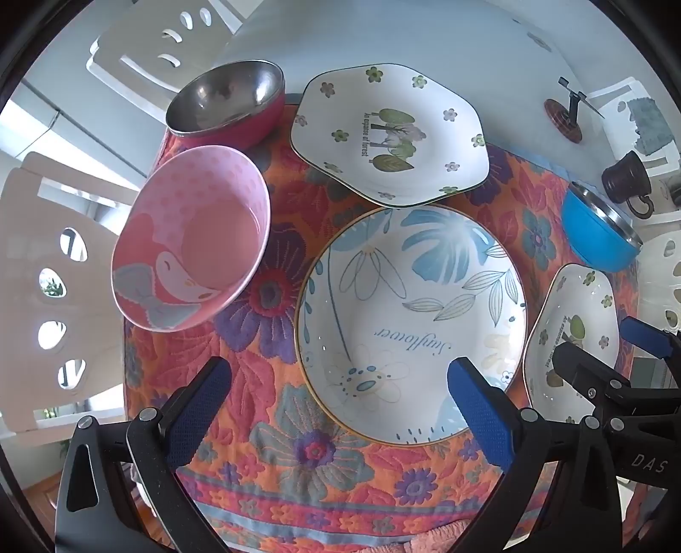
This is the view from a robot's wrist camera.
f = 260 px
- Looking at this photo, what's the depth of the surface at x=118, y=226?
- 9.9 inches
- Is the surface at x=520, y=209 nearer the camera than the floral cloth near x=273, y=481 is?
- no
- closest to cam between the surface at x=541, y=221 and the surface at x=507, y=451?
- the surface at x=507, y=451
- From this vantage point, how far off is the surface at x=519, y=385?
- 7.9 inches
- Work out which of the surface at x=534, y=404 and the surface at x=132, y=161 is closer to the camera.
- the surface at x=534, y=404
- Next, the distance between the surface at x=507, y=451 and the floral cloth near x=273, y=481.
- 8.7 inches
